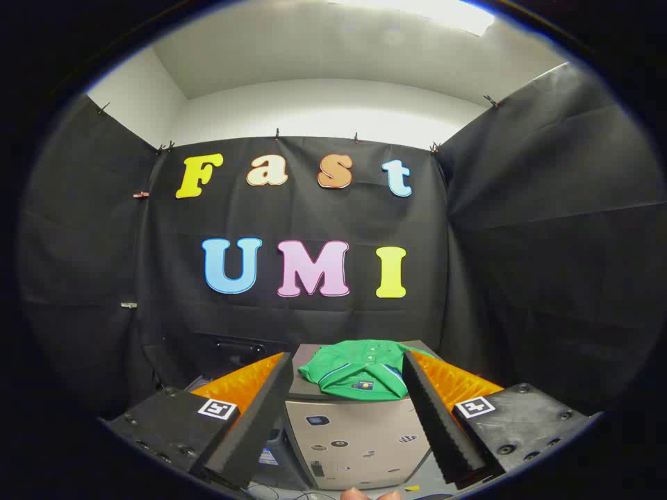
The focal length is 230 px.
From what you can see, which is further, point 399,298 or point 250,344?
point 399,298

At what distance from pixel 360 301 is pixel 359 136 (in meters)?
1.143

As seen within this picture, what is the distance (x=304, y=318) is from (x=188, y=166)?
4.056 feet

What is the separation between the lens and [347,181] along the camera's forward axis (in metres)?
1.214

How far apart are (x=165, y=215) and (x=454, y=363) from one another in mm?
1869

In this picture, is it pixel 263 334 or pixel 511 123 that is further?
pixel 263 334

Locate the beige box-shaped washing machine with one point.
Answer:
(354,433)

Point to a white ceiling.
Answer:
(330, 56)

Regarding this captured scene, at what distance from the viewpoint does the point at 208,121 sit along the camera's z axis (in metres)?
1.244

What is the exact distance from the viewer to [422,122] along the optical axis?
4.382ft

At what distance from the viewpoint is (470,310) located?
37.00 inches

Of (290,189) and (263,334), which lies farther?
(290,189)

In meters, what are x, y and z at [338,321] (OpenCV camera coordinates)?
(0.022, 0.411, 1.083)

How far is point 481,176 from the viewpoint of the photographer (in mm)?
824

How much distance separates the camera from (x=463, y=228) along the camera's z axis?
100.6cm

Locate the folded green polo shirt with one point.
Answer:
[354, 372]

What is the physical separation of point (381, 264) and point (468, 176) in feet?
2.274

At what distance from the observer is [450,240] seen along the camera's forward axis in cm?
110.6

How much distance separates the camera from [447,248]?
1.131m

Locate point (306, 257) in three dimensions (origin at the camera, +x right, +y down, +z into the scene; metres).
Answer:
(-0.133, 0.045, 1.121)
